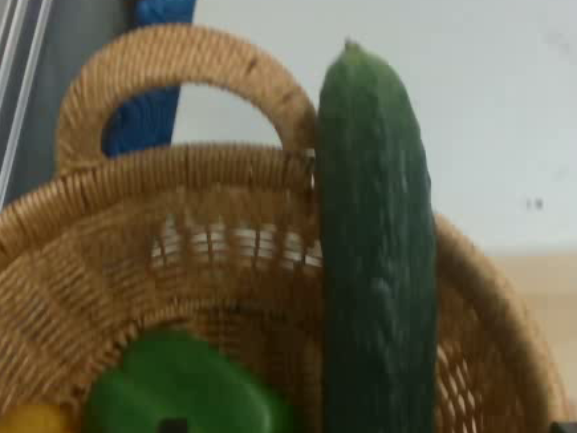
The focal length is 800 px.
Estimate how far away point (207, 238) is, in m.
0.365
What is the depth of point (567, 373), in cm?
36.0
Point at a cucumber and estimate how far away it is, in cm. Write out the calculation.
Pixel: (378, 231)
Opposite edges: (325, 307), (435, 304)
Apparent size = √((435 − 325)² + (307 − 304)²) = 110 px
Actual size ≈ 3.6 cm
Distance from the camera = focal length × actual size ÷ apparent size = 800 × 3.6 ÷ 110 = 26.2 cm
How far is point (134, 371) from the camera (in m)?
0.308
